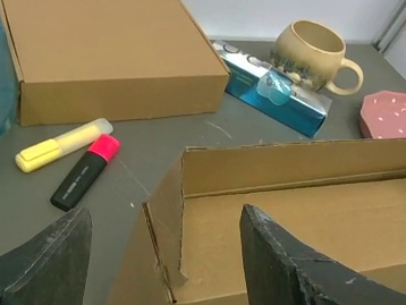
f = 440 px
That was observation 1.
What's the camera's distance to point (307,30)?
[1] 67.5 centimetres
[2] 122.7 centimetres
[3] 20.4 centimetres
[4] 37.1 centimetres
[1]
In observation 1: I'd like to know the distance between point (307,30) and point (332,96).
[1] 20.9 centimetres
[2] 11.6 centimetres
[2]
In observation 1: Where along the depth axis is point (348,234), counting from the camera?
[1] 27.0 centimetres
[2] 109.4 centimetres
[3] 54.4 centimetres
[1]
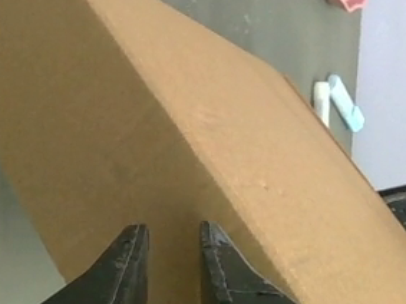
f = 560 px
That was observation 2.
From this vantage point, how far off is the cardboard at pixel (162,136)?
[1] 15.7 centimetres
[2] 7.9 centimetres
[1]
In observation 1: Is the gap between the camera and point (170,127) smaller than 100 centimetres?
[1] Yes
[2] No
[1]
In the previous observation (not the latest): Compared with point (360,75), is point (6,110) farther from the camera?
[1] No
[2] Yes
[1]
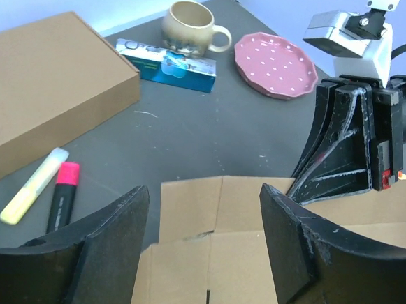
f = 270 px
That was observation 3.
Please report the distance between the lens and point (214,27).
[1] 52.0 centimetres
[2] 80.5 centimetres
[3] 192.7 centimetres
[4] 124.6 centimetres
[1]
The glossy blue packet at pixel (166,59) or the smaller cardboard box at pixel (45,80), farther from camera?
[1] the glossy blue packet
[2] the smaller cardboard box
[1]
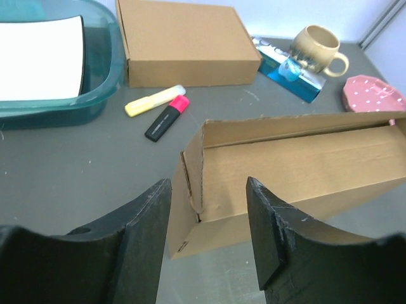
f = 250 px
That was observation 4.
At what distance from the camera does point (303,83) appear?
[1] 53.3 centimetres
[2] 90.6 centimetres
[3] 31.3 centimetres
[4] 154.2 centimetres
[1]
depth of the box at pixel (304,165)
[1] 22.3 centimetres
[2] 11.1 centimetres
[1]
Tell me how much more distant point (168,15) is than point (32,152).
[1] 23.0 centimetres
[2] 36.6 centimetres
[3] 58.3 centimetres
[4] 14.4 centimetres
[4]
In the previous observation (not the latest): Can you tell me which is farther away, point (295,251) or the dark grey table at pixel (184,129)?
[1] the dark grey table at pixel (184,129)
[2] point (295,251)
[1]
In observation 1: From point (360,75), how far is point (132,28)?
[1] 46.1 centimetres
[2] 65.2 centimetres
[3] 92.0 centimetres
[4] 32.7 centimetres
[4]
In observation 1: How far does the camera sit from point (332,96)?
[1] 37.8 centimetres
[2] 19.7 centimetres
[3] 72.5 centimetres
[3]
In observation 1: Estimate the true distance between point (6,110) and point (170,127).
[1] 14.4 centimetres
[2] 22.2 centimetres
[2]
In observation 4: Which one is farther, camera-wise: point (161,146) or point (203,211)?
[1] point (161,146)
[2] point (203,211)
[1]
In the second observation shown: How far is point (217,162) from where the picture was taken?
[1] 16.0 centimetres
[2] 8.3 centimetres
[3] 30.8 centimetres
[1]
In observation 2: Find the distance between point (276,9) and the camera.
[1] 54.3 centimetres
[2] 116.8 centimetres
[1]
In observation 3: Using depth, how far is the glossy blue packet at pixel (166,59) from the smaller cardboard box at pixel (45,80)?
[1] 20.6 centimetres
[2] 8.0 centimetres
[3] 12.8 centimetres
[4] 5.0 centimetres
[1]
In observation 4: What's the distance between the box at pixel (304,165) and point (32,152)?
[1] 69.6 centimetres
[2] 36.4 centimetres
[2]
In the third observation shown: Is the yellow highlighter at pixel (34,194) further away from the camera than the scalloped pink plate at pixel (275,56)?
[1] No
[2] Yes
[1]
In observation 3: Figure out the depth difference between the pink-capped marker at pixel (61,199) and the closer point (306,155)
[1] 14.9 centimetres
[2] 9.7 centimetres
[2]
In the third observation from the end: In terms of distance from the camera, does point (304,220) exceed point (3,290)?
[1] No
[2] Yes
[1]
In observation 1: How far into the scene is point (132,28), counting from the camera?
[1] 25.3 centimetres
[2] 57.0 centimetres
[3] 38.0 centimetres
[2]
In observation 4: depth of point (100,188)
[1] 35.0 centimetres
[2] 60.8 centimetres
[1]
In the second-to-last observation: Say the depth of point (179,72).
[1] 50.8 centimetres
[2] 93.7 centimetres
[1]
